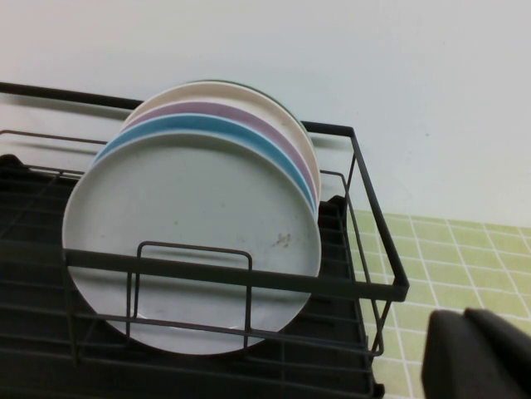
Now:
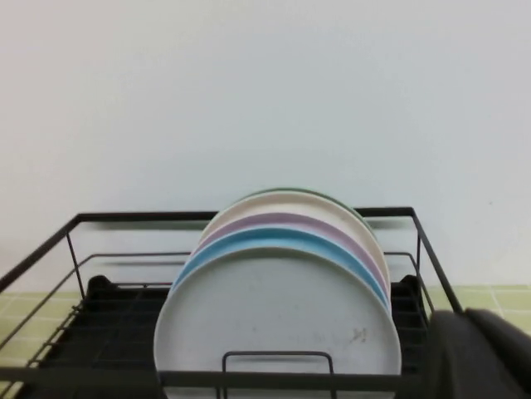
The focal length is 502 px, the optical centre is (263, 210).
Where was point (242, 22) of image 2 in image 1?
out of view
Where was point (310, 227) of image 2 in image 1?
[249, 123]
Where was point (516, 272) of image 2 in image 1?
[437, 206]
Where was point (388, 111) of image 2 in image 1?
[346, 20]
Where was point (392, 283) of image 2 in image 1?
[321, 201]
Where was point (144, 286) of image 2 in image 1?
[60, 172]
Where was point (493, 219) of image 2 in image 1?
[426, 151]
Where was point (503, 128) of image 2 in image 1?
[454, 58]
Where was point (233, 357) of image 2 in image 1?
[149, 248]
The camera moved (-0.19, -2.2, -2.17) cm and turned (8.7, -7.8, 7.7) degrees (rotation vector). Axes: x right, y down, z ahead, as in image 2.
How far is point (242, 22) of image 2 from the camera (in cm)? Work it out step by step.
In image 1: out of view, so can't triangulate
Depth ≈ 51.9 cm
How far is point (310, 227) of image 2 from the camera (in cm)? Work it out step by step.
In image 1: (249, 123)
Lens distortion: small
With the camera's turn undone = (249, 123) rotated by (-8.7, 7.8, -7.7) degrees = (311, 198)
Disparity in y = 198 − 227 = -29 px
Pixels from centre = 198 − 210 = -12 px
Depth = (focal length × move down − pixels from centre × move ahead) ÷ disparity = (502 × (-2.2) − (-12) × (-2.17)) ÷ (-29) = (-1104.4 − 26.04) ÷ (-29) = -1130.44 ÷ (-29) = 39.0 cm
